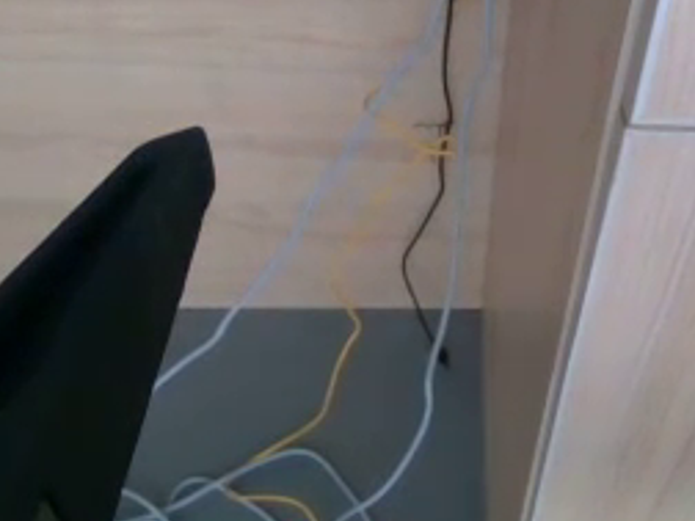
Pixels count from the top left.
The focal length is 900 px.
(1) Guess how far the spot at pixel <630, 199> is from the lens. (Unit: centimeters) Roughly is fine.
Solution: 39
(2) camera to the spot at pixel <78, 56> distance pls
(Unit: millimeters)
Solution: 959
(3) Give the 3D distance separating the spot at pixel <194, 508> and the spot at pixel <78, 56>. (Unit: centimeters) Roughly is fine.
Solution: 52
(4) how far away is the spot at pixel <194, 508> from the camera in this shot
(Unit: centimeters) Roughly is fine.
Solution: 111
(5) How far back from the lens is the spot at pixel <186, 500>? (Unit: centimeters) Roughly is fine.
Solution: 112
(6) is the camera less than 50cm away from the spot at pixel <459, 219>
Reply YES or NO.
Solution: NO.
